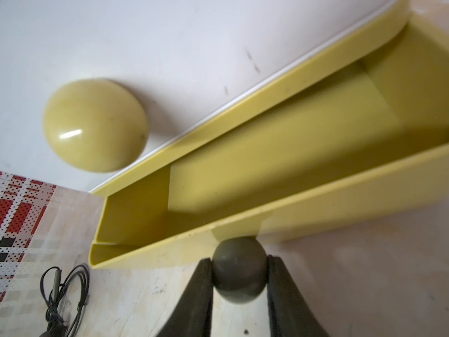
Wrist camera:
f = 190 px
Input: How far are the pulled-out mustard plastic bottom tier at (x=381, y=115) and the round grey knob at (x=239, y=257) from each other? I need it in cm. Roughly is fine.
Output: 11
